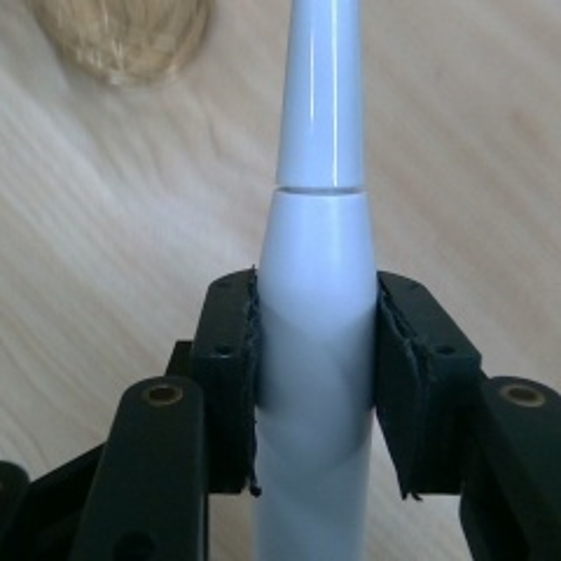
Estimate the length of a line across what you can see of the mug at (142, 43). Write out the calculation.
Actual span ≈ 6.0 cm
Opposite edges: (54, 43), (199, 43)
Span in the image = 199 - 54 = 145 px
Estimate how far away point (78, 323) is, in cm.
18.9
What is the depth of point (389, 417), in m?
0.09
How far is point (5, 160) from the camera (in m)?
0.20
